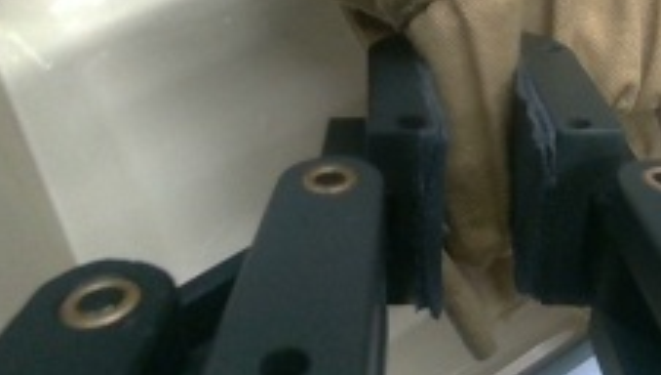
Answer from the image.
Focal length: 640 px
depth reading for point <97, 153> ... 10.4 in.
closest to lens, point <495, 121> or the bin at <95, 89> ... Point <495, 121>.
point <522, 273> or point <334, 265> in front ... Point <334, 265>.
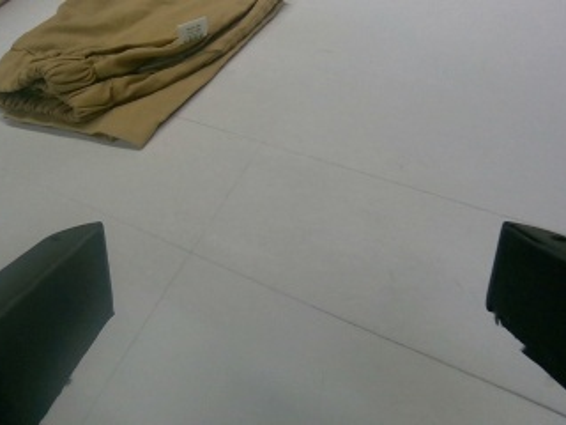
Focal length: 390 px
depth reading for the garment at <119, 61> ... 10.8 in.
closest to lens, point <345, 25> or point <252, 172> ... Point <252, 172>.
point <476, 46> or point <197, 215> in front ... Point <197, 215>.
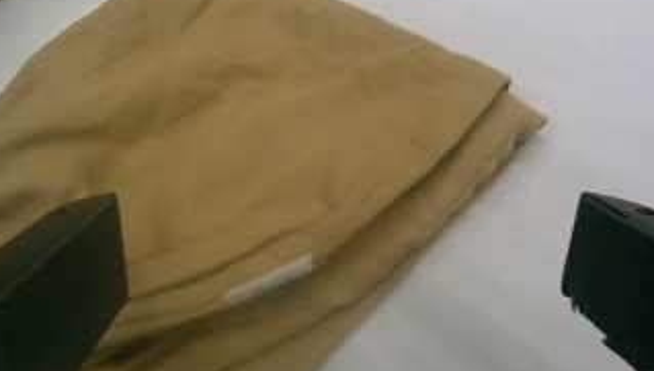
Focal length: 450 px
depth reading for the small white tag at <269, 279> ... 5.2 in.
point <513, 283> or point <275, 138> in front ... Point <513, 283>.
